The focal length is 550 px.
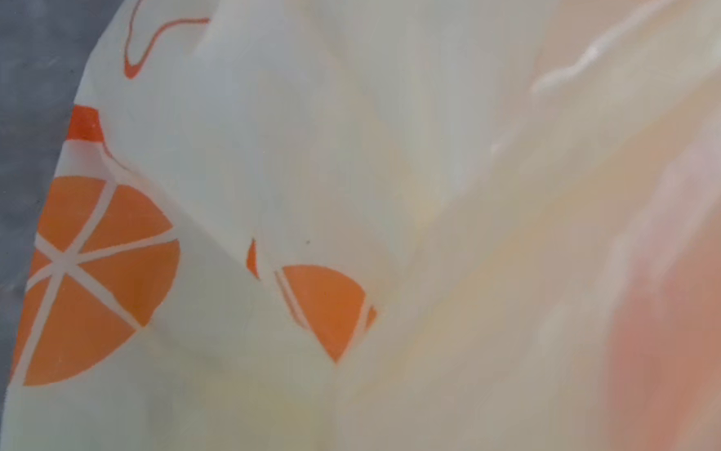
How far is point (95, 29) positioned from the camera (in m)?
0.138

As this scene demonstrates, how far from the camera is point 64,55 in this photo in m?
0.136

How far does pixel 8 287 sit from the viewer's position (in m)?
0.129

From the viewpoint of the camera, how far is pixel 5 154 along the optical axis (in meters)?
0.131
